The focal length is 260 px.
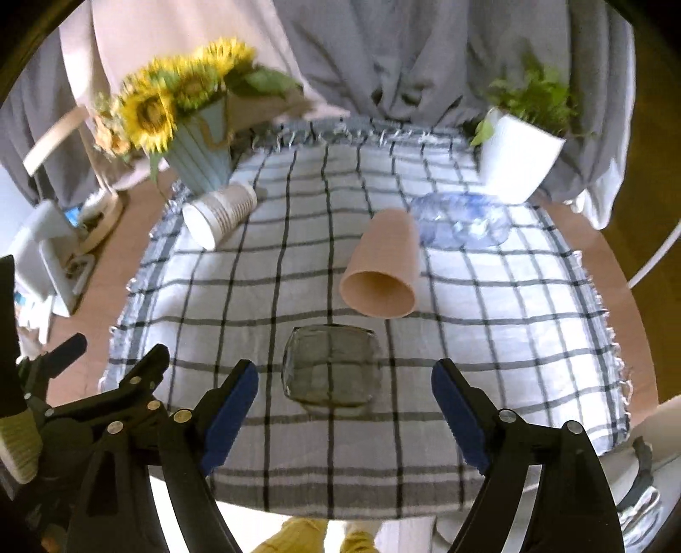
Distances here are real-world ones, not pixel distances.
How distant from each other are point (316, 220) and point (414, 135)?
0.999 feet

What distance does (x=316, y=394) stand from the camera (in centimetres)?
22.7

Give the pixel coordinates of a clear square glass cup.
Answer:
(331, 370)

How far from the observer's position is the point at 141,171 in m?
0.473

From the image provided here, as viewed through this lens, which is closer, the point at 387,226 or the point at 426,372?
the point at 426,372

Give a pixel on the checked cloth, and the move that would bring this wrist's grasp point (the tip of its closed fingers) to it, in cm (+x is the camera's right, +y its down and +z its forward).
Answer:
[255,297], offset (-10.1, -2.9, 15.7)

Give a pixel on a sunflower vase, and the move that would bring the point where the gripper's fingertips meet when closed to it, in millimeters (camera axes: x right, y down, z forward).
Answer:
(196, 152), offset (-234, -256, 195)

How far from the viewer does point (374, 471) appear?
18.9 centimetres

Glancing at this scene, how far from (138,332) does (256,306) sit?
17.7 centimetres

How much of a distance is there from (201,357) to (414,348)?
22.5 cm

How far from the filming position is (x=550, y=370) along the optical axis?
221 mm

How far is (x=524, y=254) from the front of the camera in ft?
1.015

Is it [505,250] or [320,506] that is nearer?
[320,506]

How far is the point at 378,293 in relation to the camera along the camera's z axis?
26.9cm

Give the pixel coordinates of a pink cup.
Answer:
[381, 272]

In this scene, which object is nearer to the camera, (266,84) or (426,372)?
(426,372)

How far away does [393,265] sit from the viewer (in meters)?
0.219

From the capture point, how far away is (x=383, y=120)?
17.79 inches

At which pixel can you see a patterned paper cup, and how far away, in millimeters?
(218, 213), 296 millimeters

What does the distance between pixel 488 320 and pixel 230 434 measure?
0.274m

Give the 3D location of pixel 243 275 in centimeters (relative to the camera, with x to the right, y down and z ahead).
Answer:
(-12.2, -2.0, 30.3)

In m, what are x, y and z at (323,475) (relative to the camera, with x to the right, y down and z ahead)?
(-0.018, 0.162, 0.189)

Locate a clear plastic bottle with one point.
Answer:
(462, 225)
